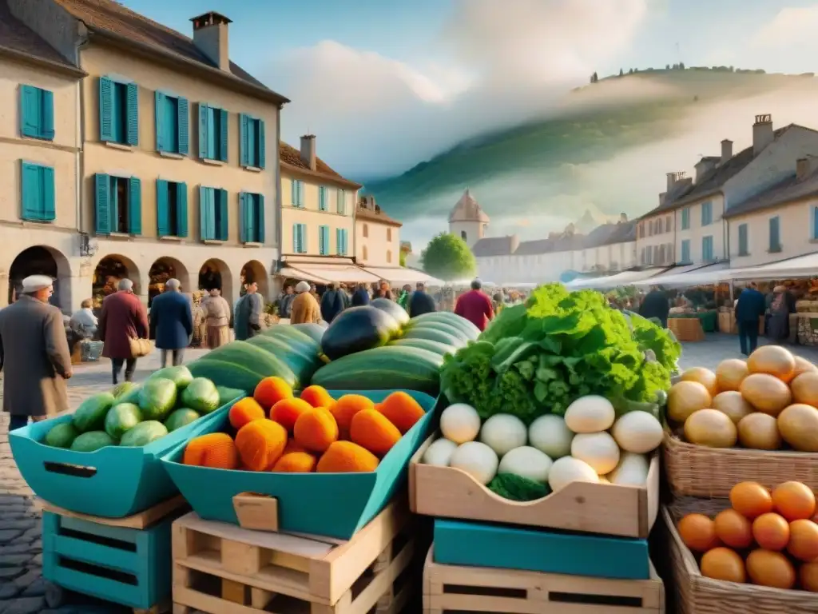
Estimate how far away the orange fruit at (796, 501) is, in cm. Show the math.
Edges: (772, 500), (816, 500)
Physical size ≈ 15.6 cm
Size in pixels = 816 − 772 = 44 px
Focal length ≈ 630 px
Depth = focal length × physical size ÷ size in pixels = 630 × 15.6 ÷ 44 = 223.4 cm
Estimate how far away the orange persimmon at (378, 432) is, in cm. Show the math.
Edges: (352, 417), (393, 446)
Physical size ≈ 20.3 cm
Size in pixels = √((393 − 352)² + (446 − 417)²) = 50 px
Depth = focal length × physical size ÷ size in pixels = 630 × 20.3 ÷ 50 = 255.8 cm
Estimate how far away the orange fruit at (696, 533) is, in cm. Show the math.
Edges: (678, 533), (716, 533)
Physical size ≈ 13.9 cm
Size in pixels = 716 − 678 = 38 px
Depth = focal length × physical size ÷ size in pixels = 630 × 13.9 ÷ 38 = 230.4 cm
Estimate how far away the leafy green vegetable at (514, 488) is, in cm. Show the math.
Edges: (489, 481), (547, 494)
Physical size ≈ 22.8 cm
Size in pixels = √((547 − 489)² + (494 − 481)²) = 59 px
Depth = focal length × physical size ÷ size in pixels = 630 × 22.8 ÷ 59 = 243.5 cm
